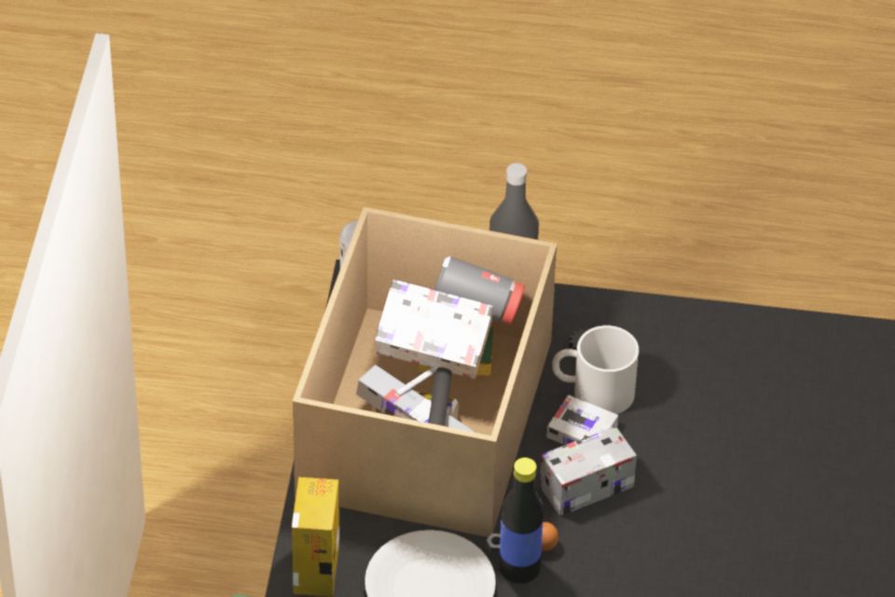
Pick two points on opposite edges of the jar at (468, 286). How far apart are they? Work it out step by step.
Actual span ≈ 12.4 cm
Edges: (439, 276), (517, 304)
Apparent span = √((517 − 439)² + (304 − 276)²) = 83 px
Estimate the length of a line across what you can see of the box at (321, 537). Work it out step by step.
Actual span ≈ 6.8 cm
Edges: (292, 537), (338, 537)
Apparent span = 338 − 292 = 46 px
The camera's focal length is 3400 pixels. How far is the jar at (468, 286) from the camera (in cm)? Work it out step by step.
Depth = focal length × actual span ÷ apparent span = 3400 × 12.4 ÷ 83 = 508.0 cm
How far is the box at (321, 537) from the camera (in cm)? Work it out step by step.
Depth = focal length × actual span ÷ apparent span = 3400 × 6.8 ÷ 46 = 502.6 cm
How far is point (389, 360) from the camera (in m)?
5.23
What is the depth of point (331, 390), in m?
5.13
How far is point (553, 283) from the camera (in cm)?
515.4
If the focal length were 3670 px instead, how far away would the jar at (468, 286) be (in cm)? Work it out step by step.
Depth = focal length × actual span ÷ apparent span = 3670 × 12.4 ÷ 83 = 548.3 cm
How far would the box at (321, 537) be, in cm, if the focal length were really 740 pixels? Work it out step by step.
Depth = focal length × actual span ÷ apparent span = 740 × 6.8 ÷ 46 = 109.4 cm
